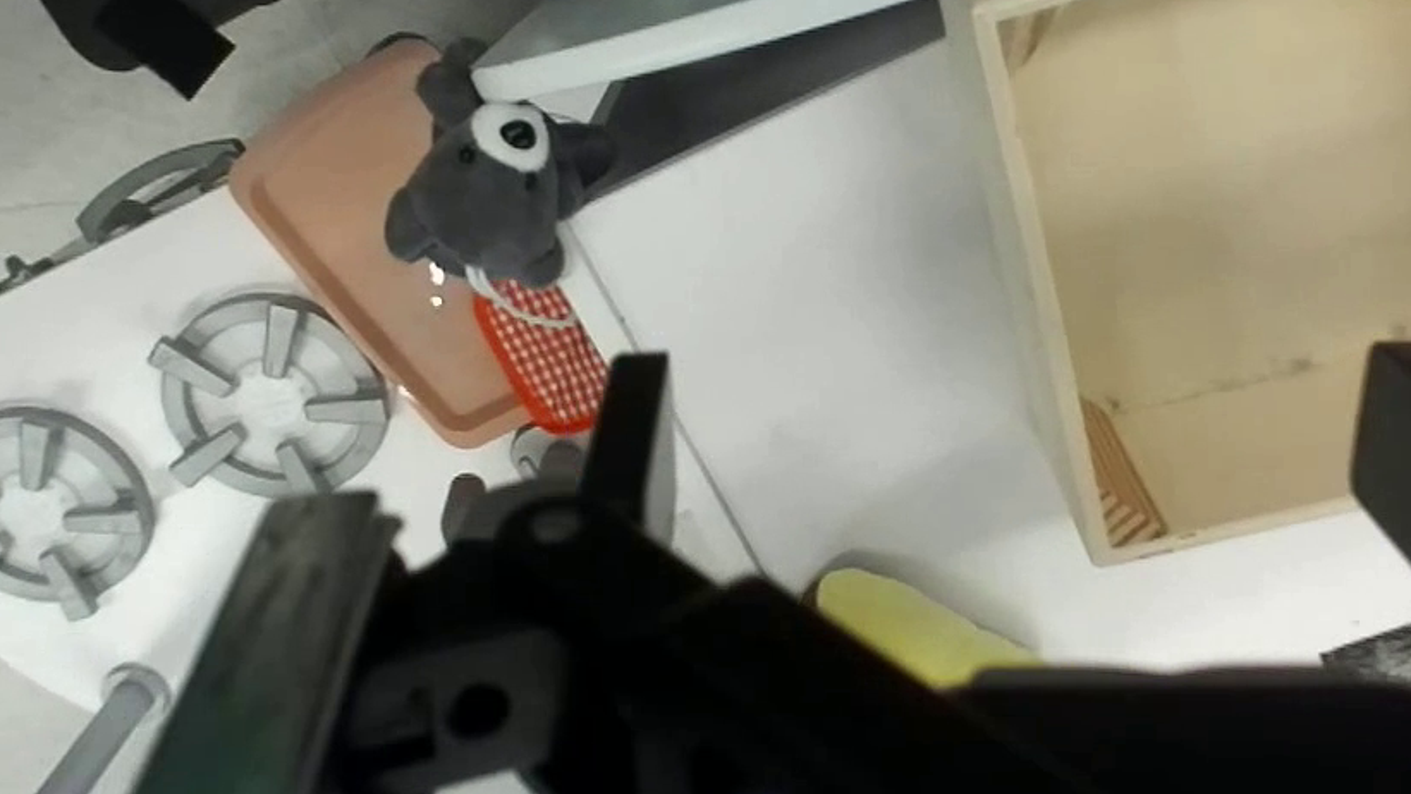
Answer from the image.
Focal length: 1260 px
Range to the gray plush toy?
Around 11.5 inches
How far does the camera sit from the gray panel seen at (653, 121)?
Around 13.6 inches
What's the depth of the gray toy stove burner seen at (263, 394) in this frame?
Around 29.8 inches
